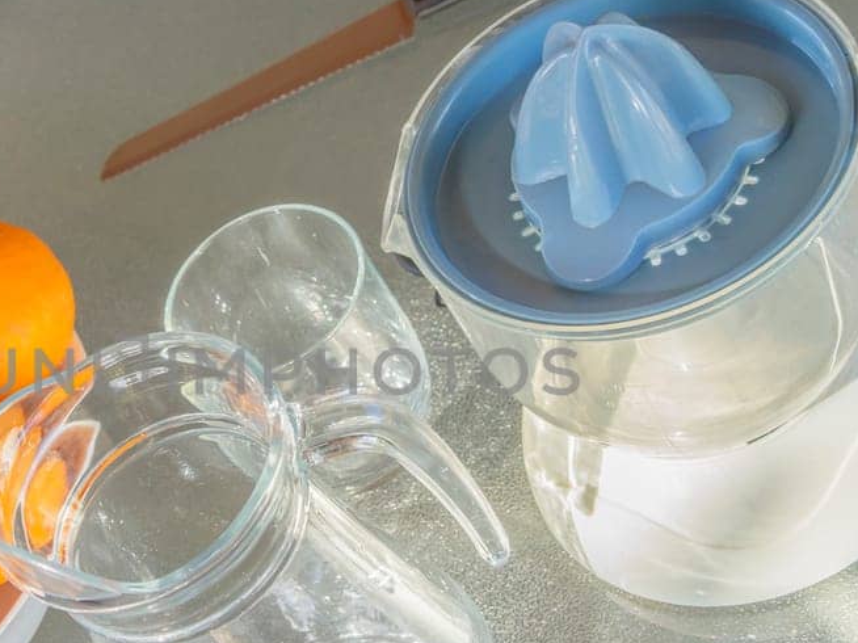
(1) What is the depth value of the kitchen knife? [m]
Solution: 0.924
